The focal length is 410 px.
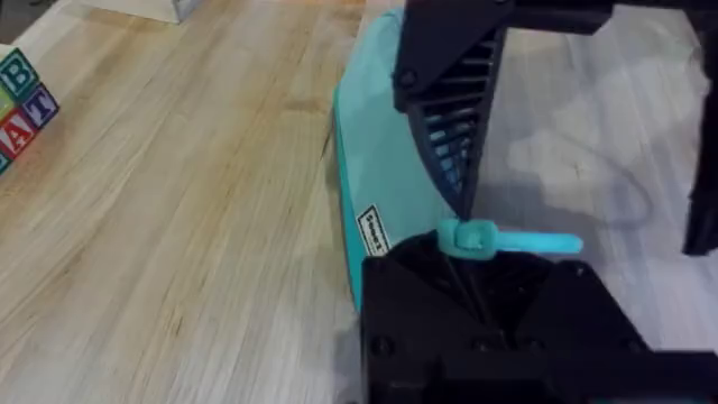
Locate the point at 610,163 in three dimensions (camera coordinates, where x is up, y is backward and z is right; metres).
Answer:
(0.037, -0.345, 0.215)

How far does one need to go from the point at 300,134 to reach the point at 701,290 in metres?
0.317

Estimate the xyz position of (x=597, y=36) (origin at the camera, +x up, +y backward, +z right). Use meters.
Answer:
(0.186, -0.446, 0.264)

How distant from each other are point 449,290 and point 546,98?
30.4cm

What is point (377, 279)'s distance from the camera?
15.1 centimetres

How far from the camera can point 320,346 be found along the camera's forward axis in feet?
0.818

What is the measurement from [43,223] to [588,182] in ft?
1.348

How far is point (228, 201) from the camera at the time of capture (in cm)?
30.3

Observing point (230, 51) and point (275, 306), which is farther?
point (230, 51)

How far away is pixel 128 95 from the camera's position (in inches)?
14.11

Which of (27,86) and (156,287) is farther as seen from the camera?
(27,86)

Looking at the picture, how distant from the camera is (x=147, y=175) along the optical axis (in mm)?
312

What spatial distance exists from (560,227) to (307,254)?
0.620 ft

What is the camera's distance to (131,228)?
0.942 ft

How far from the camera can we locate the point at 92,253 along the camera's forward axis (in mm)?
275

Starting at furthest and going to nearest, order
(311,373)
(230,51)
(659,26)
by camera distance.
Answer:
(659,26), (230,51), (311,373)

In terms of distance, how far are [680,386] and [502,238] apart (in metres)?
0.083

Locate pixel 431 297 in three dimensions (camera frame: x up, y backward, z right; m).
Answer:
(-0.033, -0.146, 0.027)

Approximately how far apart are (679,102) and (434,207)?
1.157ft

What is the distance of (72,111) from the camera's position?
345 millimetres

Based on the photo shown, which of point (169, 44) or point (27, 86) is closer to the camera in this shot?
point (27, 86)

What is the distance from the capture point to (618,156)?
349 mm

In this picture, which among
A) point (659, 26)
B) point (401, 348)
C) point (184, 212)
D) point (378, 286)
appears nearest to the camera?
point (401, 348)
